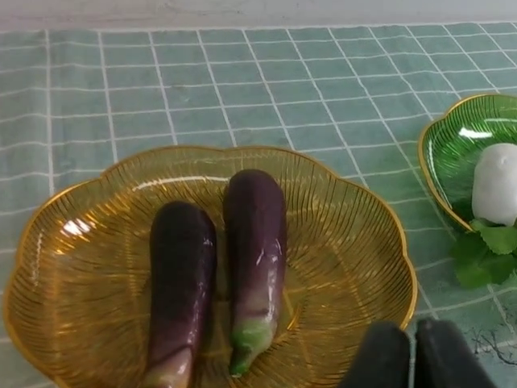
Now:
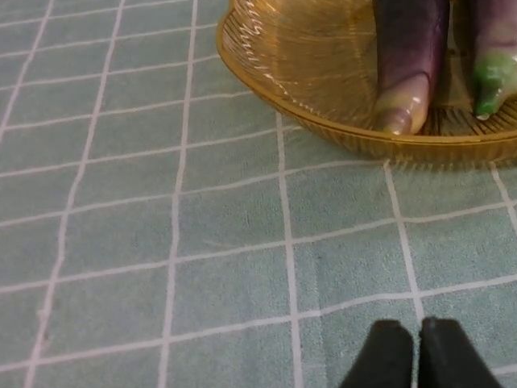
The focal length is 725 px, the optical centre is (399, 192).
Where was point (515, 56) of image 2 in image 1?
[266, 320]
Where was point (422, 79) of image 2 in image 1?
[186, 352]
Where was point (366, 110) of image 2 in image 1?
[138, 364]
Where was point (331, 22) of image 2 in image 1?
[111, 260]
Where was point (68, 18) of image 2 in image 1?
out of view
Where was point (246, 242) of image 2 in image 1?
out of view
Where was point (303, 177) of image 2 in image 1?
out of view
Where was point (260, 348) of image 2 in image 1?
out of view
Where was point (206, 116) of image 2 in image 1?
out of view
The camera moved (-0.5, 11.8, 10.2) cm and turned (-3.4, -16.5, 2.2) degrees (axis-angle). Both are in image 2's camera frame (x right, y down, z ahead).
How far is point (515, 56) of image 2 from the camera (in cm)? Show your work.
In image 1: (266, 320)
Lens distortion: small
With the camera's turn undone = (266, 320) rotated by (3.4, 16.5, -2.2) degrees = (481, 276)
Parallax in y = 276 - 56 = 220 px
Pixels from centre = 276 - 192 = 84 px
Depth = (focal length * move down - pixels from centre * move ahead) / parallax = (725 * 11.8 - 84 * 10.2) / 220 = (8555 - 856.8) / 220 = 7698.2 / 220 = 35.0 cm
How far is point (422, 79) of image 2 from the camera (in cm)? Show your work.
In image 1: (186, 352)
Lens distortion: small
With the camera's turn undone = (186, 352) rotated by (3.4, 16.5, -2.2) degrees = (407, 306)
Parallax in y = 306 - 79 = 227 px
Pixels from centre = 306 - 192 = 114 px
Depth = (focal length * move down - pixels from centre * move ahead) / parallax = (725 * 11.8 - 114 * 10.2) / 227 = (8555 - 1162.8) / 227 = 7392.2 / 227 = 32.6 cm
